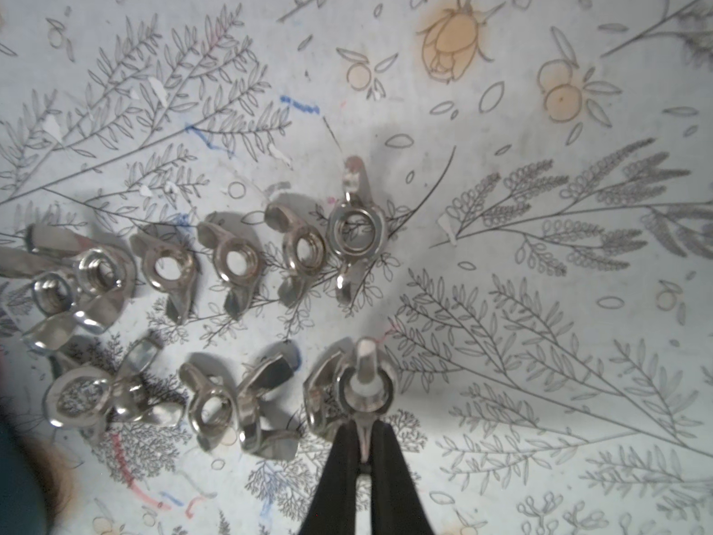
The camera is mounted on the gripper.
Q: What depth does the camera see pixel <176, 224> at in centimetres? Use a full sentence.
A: The range from the camera to pixel <176, 224> is 11.4 cm.
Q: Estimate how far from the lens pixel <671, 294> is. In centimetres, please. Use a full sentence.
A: The photo places pixel <671, 294> at a depth of 9.4 cm.
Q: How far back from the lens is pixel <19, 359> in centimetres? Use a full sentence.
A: The photo places pixel <19, 359> at a depth of 13.4 cm.
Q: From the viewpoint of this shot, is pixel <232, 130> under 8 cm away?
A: No
